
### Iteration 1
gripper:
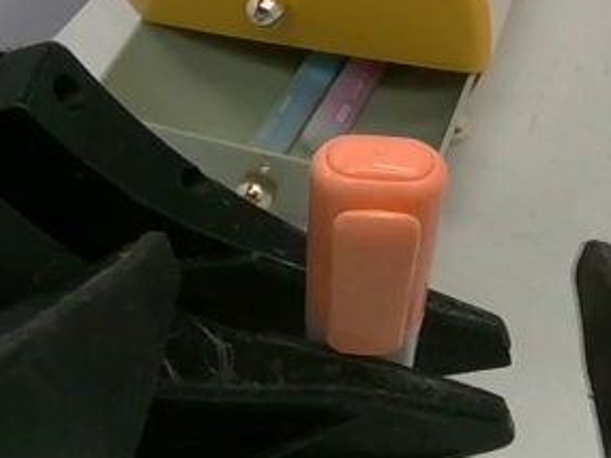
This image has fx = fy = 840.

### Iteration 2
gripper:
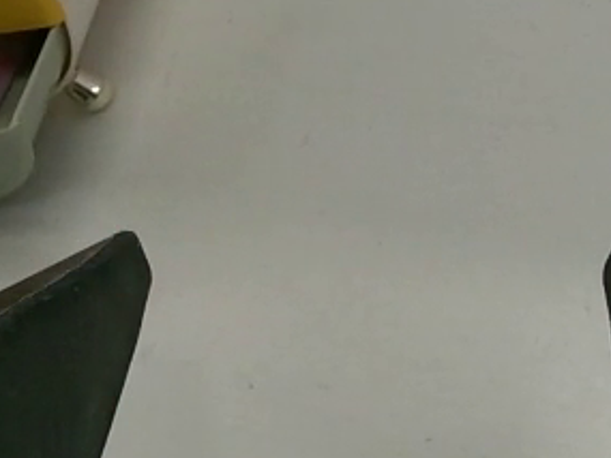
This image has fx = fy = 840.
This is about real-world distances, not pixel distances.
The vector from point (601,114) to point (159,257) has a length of 26.5 cm.
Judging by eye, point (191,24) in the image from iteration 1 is 49.0 cm from the camera.
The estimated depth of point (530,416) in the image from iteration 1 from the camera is 43.3 cm.
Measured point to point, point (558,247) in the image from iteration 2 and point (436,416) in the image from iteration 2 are 10.6 cm apart.
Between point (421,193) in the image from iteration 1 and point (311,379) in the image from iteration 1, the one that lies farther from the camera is point (311,379) in the image from iteration 1.
